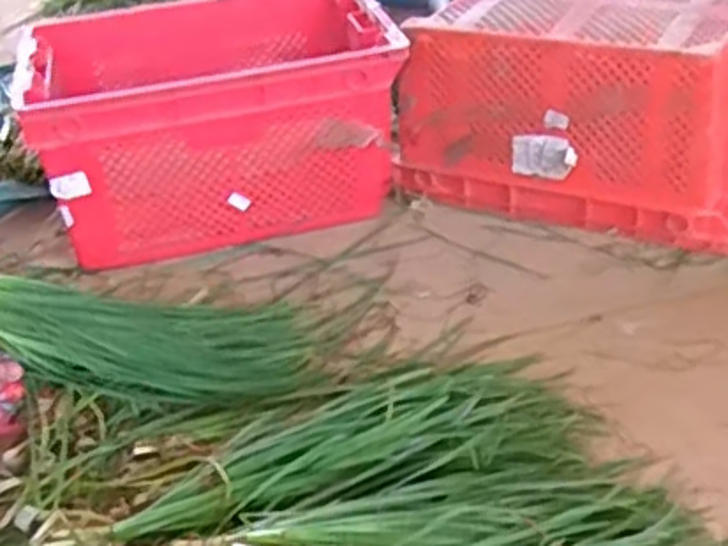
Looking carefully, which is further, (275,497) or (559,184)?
(559,184)

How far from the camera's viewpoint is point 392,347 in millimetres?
1436

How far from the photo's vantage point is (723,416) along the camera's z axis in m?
1.275

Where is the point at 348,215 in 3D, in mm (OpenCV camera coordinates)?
(-29, -105, 1804)

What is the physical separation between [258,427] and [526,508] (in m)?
0.339

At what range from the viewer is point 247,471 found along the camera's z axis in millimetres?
1123

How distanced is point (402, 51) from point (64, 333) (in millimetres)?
701

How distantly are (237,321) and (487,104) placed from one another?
1.858 feet

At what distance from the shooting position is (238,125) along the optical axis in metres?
1.566

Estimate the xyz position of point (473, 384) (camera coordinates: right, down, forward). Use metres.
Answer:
(0.139, 0.142, 1.245)

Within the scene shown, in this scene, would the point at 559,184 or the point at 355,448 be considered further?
the point at 559,184

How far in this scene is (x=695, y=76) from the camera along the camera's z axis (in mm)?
1467

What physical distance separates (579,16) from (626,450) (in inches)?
29.88

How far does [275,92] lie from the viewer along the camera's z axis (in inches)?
61.25

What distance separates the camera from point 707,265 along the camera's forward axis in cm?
153.0

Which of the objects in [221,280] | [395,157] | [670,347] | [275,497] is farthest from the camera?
[395,157]

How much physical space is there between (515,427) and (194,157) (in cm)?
70.9

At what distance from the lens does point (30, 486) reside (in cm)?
122.2

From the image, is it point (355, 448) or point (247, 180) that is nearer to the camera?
point (355, 448)

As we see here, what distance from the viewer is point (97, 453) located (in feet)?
4.133

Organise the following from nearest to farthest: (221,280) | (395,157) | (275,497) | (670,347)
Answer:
(275,497) < (670,347) < (221,280) < (395,157)

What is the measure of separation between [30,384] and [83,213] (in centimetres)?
38.4

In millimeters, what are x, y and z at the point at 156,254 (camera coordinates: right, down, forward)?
(-358, -32, 1696)
